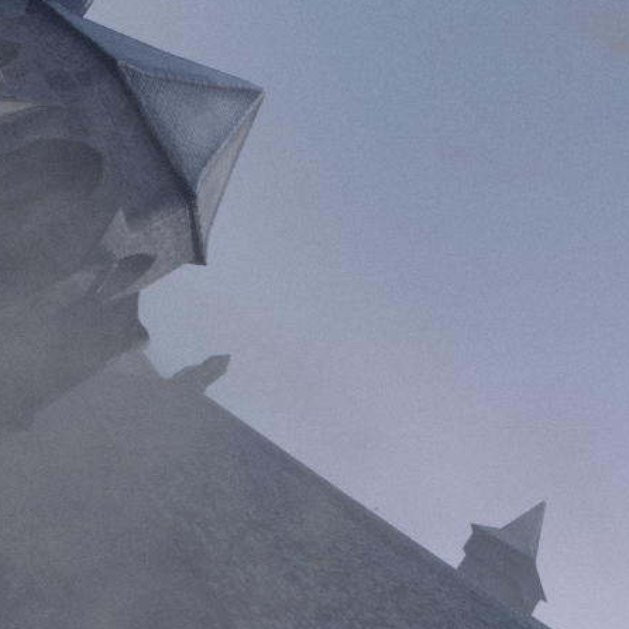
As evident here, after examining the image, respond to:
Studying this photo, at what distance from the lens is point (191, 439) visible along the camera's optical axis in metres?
26.1

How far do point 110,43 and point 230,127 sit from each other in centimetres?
314

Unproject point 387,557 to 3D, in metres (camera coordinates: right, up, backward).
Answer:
(2.85, -9.14, -17.30)

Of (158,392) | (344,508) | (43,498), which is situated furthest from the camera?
(158,392)

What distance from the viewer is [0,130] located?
8405 millimetres

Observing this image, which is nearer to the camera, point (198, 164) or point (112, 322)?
point (198, 164)

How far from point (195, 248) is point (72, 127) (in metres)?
3.97

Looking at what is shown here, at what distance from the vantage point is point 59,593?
1260cm

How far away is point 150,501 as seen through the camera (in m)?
17.9

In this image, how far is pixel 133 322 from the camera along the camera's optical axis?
1177cm

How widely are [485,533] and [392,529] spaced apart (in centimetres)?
1273

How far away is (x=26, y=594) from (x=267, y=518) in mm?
8674

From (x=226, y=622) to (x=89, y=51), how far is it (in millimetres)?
13485

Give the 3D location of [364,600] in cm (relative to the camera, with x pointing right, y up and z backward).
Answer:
(161, -864, -1405)

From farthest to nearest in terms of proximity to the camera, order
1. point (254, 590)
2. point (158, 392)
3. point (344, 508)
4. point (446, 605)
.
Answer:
point (158, 392), point (344, 508), point (446, 605), point (254, 590)

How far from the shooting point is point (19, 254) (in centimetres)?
901

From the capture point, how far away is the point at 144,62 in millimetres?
10287

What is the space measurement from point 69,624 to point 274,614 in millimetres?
4914

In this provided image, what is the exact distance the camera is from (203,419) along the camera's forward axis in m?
30.8

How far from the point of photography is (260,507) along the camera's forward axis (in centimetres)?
1944

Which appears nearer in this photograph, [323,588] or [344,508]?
[323,588]

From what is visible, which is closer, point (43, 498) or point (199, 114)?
point (199, 114)

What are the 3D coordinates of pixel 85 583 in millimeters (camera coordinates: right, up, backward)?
(-7315, -8681, -16073)
